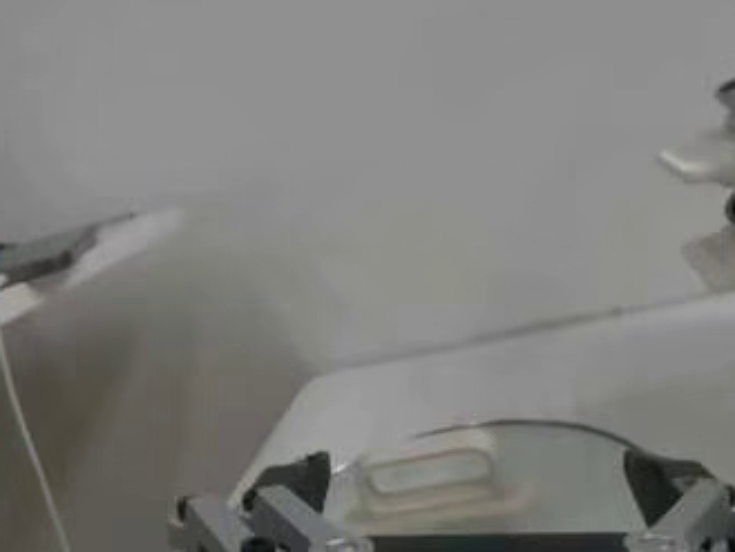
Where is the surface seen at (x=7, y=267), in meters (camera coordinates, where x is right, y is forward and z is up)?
(-0.222, 0.478, 0.005)

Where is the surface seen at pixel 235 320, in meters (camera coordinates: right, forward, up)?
(-0.140, 0.812, -0.049)

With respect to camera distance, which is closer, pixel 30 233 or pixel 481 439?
pixel 481 439

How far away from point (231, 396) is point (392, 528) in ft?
1.453

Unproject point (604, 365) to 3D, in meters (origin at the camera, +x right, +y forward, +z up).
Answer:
(0.206, 0.618, -0.078)

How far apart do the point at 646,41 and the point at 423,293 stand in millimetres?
324

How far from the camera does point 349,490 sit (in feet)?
1.740

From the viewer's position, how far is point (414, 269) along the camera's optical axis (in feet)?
2.480

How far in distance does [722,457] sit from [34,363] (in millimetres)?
745

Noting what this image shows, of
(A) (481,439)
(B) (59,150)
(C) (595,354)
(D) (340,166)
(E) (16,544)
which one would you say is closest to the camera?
(A) (481,439)

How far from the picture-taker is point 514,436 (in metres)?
0.538

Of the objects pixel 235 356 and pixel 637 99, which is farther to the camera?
pixel 235 356

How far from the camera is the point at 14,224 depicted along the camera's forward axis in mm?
832

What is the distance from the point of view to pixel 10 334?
2.855ft

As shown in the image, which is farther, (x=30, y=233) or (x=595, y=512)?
(x=30, y=233)

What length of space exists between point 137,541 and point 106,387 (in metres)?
0.205

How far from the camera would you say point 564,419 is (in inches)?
21.55

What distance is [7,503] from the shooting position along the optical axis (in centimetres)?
95.5

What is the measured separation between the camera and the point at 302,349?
806 mm

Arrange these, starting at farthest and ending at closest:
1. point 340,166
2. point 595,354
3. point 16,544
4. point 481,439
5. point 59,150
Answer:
1. point 16,544
2. point 59,150
3. point 340,166
4. point 595,354
5. point 481,439

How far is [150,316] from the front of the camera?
83.1 cm

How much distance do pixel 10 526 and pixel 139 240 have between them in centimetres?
56.7

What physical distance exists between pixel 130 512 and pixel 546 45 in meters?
0.713
